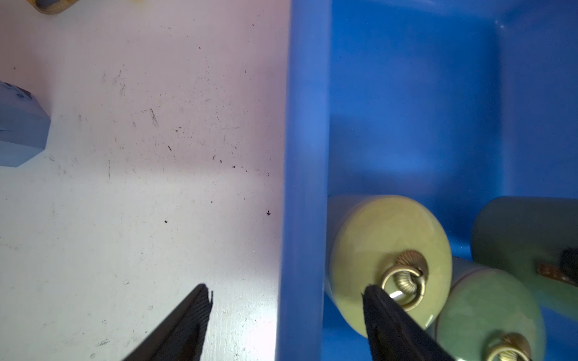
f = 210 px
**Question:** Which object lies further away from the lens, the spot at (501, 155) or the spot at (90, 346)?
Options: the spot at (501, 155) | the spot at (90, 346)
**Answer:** the spot at (501, 155)

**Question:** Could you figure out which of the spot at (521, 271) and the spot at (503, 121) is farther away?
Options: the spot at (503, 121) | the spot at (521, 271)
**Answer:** the spot at (503, 121)

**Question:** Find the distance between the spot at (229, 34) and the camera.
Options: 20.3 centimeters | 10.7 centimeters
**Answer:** 20.3 centimeters

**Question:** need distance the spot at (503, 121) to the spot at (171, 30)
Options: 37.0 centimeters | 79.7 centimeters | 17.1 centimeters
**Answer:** 37.0 centimeters

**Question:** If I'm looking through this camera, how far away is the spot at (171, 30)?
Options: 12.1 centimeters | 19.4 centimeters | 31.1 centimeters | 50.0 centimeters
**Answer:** 19.4 centimeters

